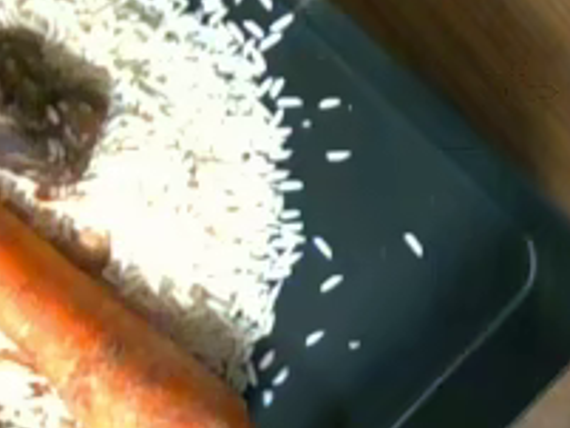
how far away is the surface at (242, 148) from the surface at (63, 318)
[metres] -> 0.061 m
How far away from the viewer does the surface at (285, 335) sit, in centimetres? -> 25.6 cm
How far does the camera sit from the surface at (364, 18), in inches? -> 9.7 in
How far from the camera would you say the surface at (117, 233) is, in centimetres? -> 25.1 cm
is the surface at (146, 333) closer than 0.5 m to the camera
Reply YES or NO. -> YES
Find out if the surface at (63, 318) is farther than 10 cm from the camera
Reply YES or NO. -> YES
